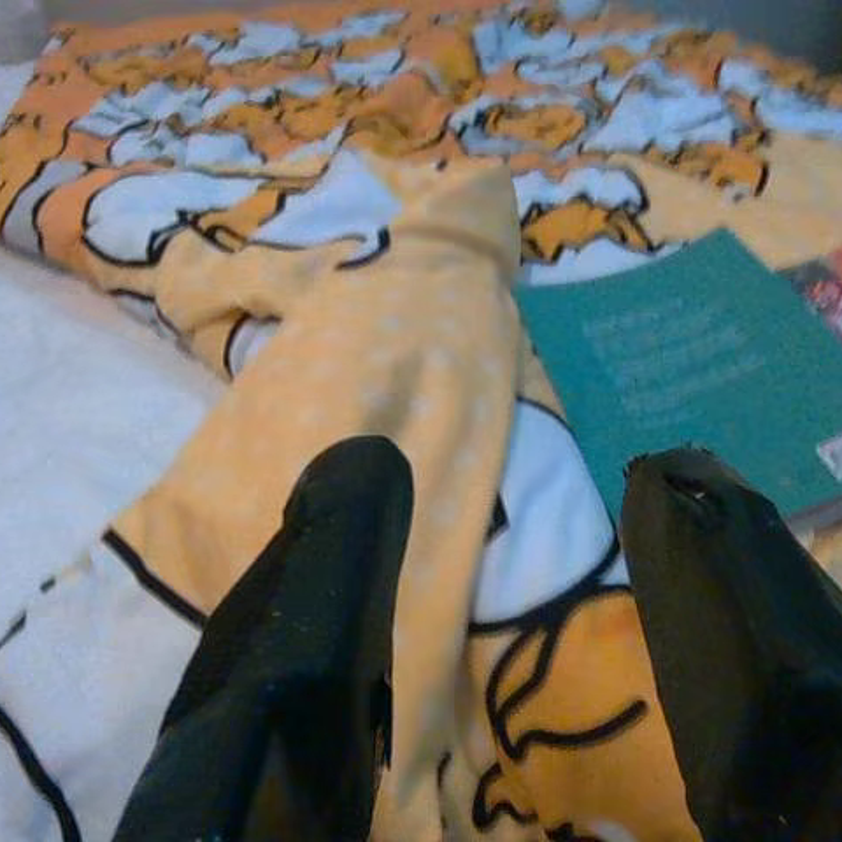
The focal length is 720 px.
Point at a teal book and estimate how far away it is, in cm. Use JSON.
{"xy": [720, 378], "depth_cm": 34.8}
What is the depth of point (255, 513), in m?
0.27
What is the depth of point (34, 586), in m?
0.30
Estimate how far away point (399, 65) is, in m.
0.89
